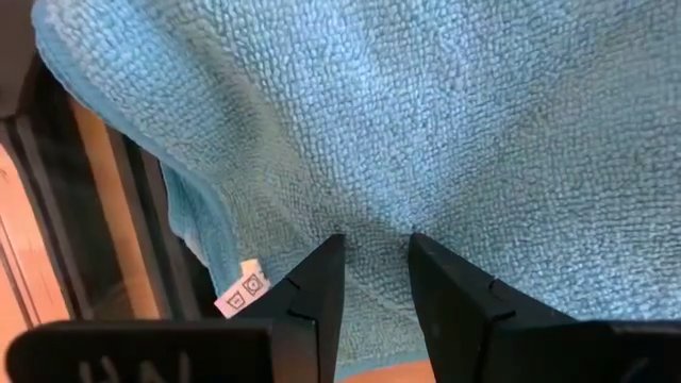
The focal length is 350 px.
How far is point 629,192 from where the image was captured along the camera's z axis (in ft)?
0.33

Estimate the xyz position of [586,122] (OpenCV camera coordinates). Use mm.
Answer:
(72, -21, 100)

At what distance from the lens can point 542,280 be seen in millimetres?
108

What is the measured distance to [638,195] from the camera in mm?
99

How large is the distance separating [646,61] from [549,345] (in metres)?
0.10

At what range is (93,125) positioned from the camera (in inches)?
5.55

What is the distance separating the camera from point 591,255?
0.10 metres

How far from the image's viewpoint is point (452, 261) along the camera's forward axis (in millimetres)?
83

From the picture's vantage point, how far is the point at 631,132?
0.10 meters

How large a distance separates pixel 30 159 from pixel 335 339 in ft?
0.51

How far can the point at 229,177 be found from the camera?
4.36 inches

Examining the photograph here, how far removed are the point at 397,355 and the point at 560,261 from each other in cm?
6.3

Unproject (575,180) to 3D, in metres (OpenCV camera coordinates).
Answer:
(0.070, -0.004, 0.103)

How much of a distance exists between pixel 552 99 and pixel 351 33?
0.204 feet

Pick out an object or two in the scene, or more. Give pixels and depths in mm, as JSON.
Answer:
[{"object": "folded light blue towel", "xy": [366, 213], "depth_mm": 107}, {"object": "cloth", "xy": [371, 244], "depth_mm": 111}]
